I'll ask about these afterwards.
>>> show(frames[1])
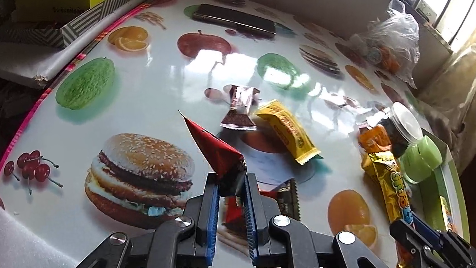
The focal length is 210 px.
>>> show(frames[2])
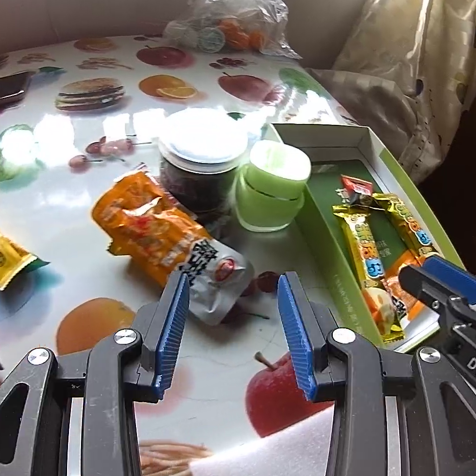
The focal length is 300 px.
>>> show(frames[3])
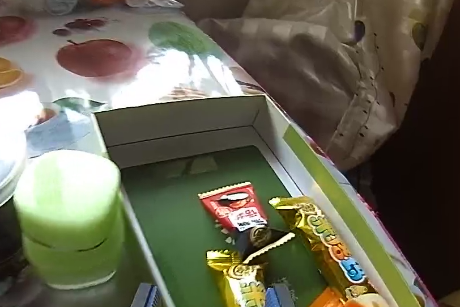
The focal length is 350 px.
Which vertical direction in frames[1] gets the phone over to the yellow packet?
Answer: down
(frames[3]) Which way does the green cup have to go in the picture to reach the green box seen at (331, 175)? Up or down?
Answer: up
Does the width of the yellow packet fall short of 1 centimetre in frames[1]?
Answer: no
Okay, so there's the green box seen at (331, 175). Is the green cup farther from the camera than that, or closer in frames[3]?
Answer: closer
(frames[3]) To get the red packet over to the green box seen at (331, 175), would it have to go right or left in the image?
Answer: right
